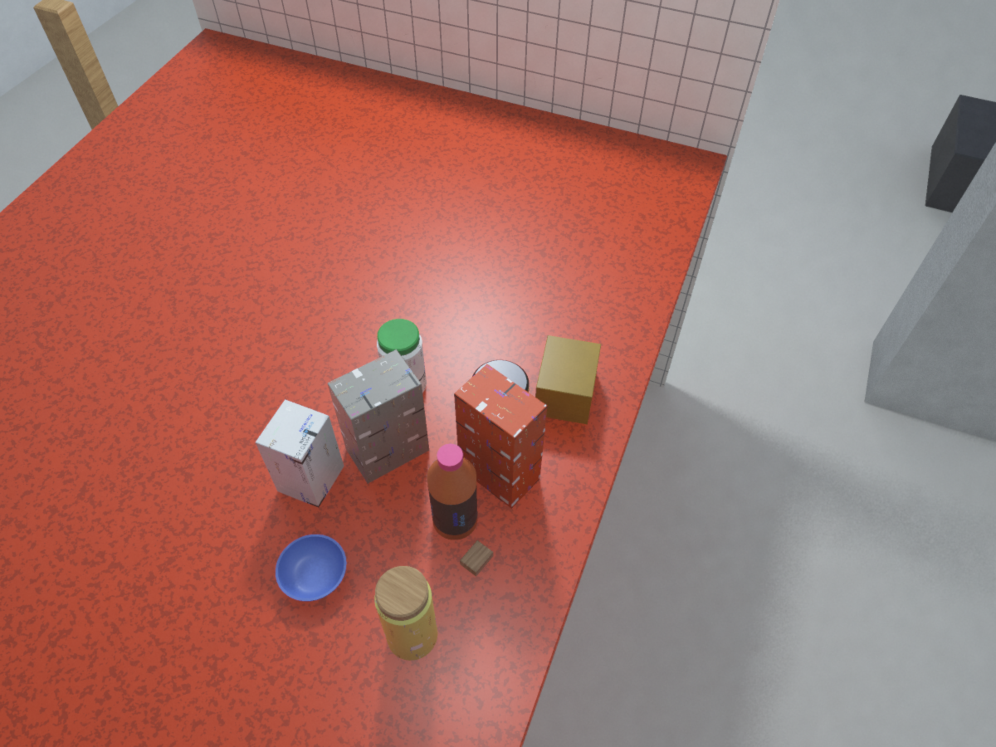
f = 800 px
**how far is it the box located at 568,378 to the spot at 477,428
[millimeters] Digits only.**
191

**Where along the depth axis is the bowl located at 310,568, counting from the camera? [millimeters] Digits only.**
1025

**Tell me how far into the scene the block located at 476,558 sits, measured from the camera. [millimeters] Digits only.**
1022

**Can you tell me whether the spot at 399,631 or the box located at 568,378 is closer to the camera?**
spot at 399,631

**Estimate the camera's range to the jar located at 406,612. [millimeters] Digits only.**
843

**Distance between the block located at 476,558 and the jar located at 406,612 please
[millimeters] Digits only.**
193

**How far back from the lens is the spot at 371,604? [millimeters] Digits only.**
1001

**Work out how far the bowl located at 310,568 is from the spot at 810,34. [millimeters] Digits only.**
3019

